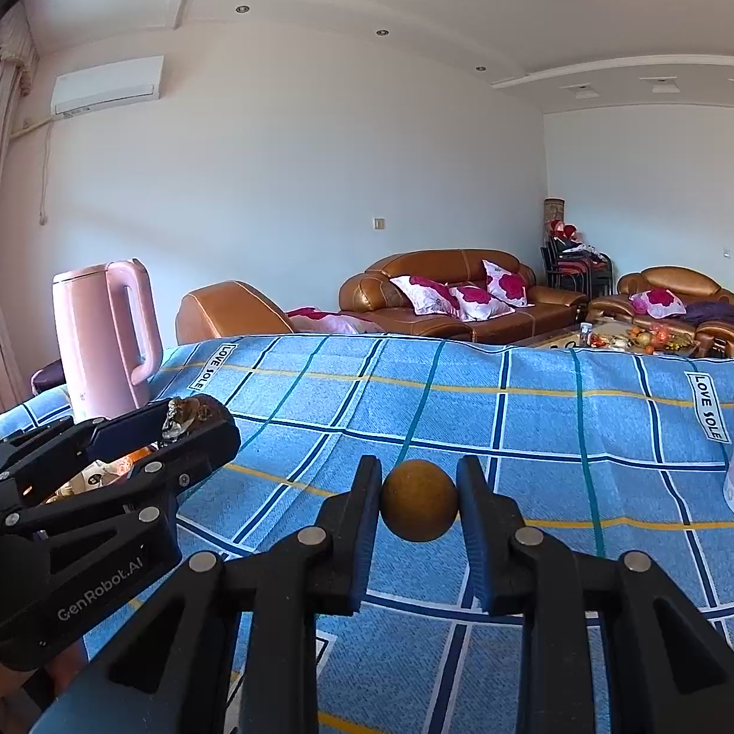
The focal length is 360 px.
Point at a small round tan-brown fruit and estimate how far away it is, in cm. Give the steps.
Location: (419, 500)
Edge pixels: (386, 477), (451, 526)
Span in the image = sqrt((451 - 386)^2 + (526 - 477)^2) = 81 px
True span: about 2.6 cm
Distance from the camera = focal length * true span / span in the image = 360 * 2.6 / 81 = 11.6 cm
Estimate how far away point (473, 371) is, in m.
0.38
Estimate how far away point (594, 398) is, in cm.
32.2
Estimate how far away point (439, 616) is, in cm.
15.8
